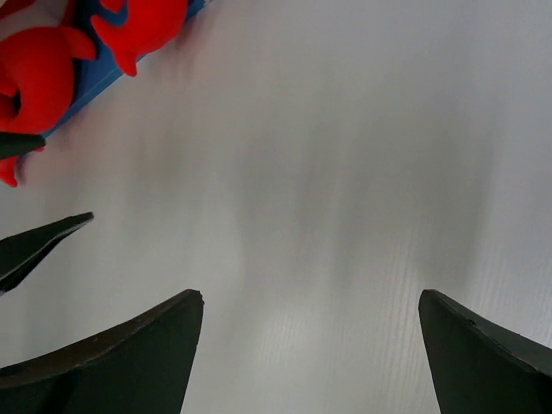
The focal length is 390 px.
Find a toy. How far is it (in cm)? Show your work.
Pixel: (36, 50)
Endpoints: (48, 27), (48, 129)
Apparent size = 129 - 27 = 102 px
Real size: about 11.2 cm
Depth = focal length * real size / apparent size = 390 * 11.2 / 102 = 42.8 cm
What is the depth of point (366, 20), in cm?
33.4
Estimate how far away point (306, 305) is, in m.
0.357
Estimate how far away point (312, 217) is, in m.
0.355
